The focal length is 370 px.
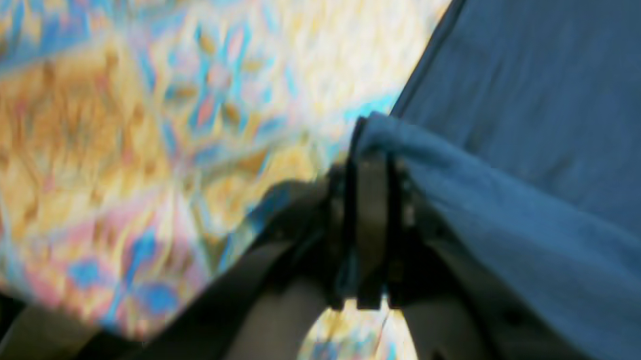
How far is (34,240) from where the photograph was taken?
231 mm

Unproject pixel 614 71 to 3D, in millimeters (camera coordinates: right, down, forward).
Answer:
(215, -80, 248)

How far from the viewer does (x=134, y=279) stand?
227mm

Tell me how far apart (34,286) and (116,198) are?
6.6 cm

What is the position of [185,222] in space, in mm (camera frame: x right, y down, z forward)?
(-79, 26, 231)

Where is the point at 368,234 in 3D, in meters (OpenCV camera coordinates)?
(0.013, 0.014, 0.095)

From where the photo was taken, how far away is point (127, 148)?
0.24m

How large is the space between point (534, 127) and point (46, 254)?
0.32m

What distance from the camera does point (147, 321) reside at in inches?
8.80

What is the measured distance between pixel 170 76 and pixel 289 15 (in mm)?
84

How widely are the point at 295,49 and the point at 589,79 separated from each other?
0.21 m

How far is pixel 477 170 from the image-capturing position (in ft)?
0.76

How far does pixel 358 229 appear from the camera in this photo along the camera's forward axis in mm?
96

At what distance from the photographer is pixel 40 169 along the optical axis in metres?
0.24

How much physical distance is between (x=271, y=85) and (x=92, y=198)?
12.5cm

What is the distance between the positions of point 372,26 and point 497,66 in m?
0.09

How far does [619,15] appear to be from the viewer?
25.2 centimetres

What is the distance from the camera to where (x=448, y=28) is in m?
0.25
